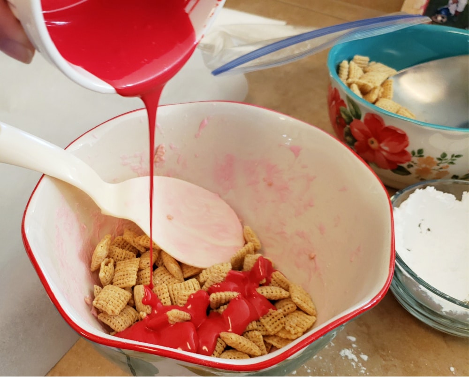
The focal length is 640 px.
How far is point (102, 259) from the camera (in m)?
0.530
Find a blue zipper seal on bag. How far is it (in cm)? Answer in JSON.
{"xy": [326, 31], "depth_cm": 57.4}
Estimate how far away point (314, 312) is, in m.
0.524
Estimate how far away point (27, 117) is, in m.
0.562
